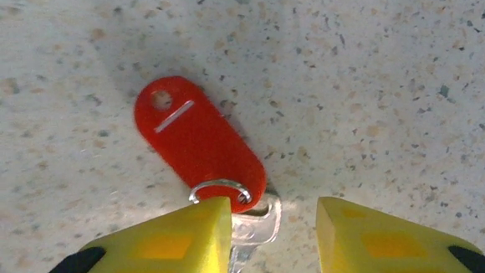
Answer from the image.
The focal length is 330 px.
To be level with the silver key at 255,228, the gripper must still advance 1cm.
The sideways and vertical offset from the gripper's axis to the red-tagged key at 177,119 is 3cm left and 2cm up.
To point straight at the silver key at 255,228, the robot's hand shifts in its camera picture down.
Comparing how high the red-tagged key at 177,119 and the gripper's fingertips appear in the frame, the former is higher.
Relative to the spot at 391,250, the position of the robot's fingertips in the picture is higher.
